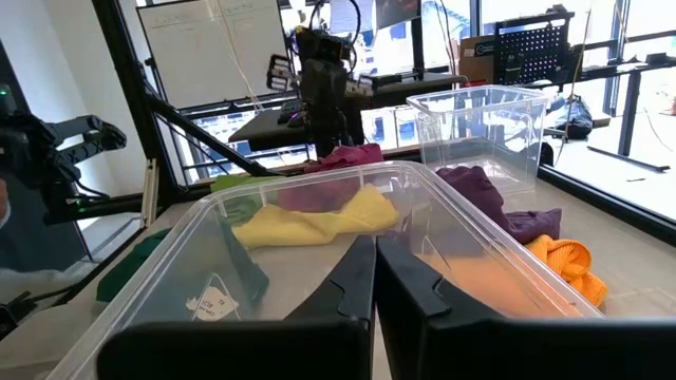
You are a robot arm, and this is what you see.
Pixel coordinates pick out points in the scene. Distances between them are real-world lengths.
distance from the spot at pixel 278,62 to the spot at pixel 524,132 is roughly 41 centimetres
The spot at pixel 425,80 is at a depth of 107 centimetres.
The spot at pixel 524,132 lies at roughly 54 centimetres from the camera.
